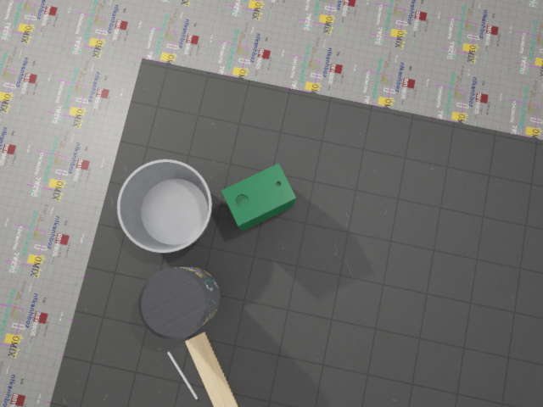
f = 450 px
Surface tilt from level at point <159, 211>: 0°
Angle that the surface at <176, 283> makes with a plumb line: 90°
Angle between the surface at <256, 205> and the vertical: 90°
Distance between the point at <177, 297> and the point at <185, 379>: 15.1cm
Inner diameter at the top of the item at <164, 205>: 10.4cm
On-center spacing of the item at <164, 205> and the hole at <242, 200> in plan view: 9.2cm
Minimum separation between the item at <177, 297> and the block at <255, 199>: 6.8cm
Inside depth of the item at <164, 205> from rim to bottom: 5.8cm
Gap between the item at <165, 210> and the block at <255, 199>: 1.4cm
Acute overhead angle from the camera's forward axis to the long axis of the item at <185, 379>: 37°
